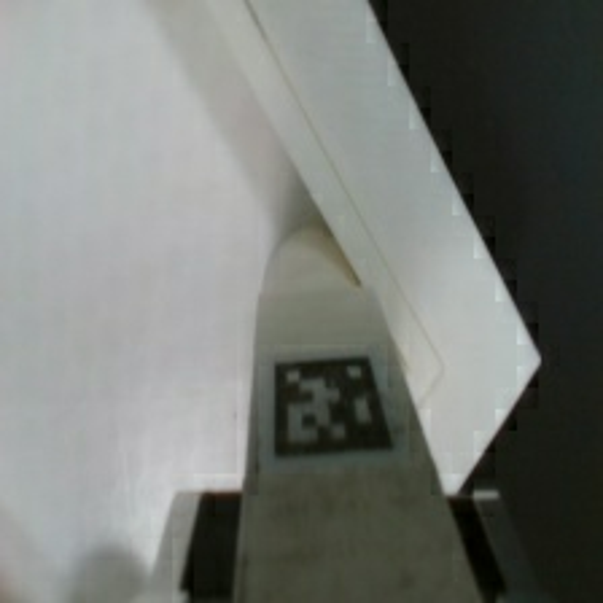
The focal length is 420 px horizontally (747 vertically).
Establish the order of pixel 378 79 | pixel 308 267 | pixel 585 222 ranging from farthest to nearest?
pixel 585 222
pixel 308 267
pixel 378 79

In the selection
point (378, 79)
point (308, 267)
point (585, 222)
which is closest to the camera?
point (378, 79)

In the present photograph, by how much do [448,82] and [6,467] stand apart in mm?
168

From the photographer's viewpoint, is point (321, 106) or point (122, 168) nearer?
point (321, 106)

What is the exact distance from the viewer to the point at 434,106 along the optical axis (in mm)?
135

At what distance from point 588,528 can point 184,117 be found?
17.6cm

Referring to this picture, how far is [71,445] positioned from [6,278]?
3.8 centimetres

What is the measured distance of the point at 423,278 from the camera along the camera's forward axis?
0.12m

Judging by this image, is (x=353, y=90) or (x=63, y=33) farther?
(x=63, y=33)

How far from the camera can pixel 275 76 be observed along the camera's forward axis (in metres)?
0.10

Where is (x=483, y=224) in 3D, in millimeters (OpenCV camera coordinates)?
(60, -14, 143)

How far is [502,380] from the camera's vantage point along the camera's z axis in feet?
0.40

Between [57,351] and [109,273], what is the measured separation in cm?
2.5

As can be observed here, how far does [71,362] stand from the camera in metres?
0.14

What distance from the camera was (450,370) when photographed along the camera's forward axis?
12.1 cm

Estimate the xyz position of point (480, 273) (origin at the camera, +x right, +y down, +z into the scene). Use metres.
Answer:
(0.048, -0.004, 0.116)

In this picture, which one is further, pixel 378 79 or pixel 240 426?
pixel 240 426

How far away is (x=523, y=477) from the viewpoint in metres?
0.16

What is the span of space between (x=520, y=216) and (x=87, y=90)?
14.0 cm

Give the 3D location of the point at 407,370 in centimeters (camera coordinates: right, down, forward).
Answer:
(2.9, 1.2, 12.1)

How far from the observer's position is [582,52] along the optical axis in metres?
0.14

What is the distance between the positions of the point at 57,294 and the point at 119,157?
34 mm

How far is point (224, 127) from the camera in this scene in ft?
0.43
